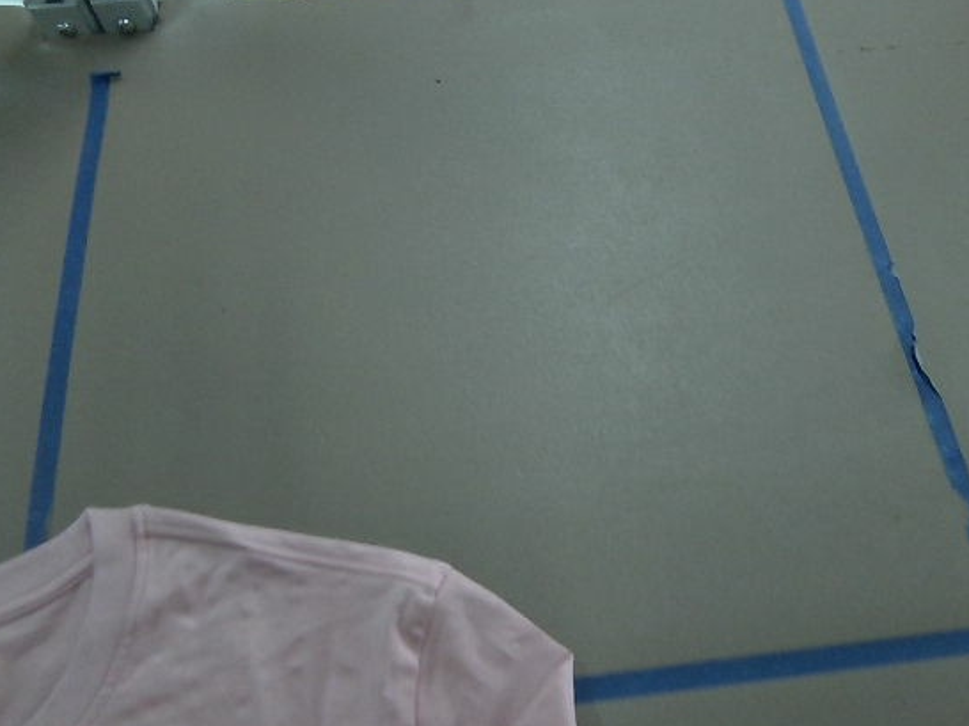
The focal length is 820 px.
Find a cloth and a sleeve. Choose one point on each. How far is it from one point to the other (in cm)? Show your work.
Cloth: at (162, 655), depth ≈ 32.1 cm
Sleeve: at (494, 677), depth ≈ 31.9 cm
Offset in the image plane ≈ 13.0 cm
Depth offset = 32.1 − 31.9 = 0.2 cm
Total distance = √(offset in the image plane² + depth offset²) = √(13.0² + 0.2²) = 13.0 cm
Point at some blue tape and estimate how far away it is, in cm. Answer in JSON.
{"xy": [45, 474], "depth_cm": 35.4}
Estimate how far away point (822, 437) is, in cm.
36.8
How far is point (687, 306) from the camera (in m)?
0.40
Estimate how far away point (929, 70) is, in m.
0.47
